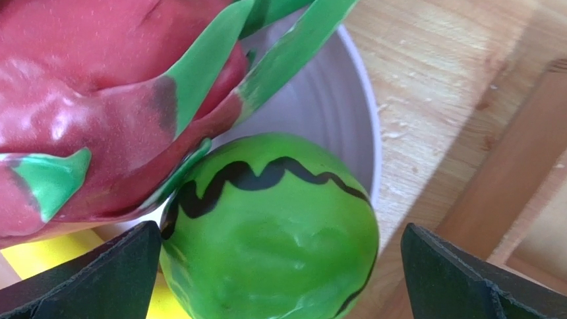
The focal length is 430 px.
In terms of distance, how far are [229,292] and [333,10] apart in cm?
10.4

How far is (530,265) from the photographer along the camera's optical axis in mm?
216

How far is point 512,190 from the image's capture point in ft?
0.577

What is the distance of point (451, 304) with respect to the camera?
0.104m

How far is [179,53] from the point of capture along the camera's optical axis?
4.84 inches

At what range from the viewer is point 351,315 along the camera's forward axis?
230 mm

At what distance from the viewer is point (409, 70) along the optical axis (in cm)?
19.9

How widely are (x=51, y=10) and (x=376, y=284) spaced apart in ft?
0.621

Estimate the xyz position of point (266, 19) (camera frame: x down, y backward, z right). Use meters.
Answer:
(-0.054, -0.167, -0.007)

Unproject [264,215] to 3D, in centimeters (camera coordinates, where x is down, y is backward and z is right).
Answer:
(1.8, -13.5, -0.6)

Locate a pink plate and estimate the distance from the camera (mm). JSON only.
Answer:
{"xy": [331, 109], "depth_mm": 189}

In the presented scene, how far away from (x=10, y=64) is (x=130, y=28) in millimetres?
31

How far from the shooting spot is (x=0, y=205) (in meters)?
0.114

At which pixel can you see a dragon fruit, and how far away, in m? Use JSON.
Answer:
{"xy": [33, 89], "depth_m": 0.109}

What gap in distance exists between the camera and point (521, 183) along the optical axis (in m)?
0.173

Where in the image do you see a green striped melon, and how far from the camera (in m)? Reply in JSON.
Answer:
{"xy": [272, 237], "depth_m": 0.133}

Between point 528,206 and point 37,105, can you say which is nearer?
point 37,105

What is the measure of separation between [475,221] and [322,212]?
0.090m

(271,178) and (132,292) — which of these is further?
(271,178)

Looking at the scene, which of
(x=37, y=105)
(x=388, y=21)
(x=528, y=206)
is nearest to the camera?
(x=37, y=105)
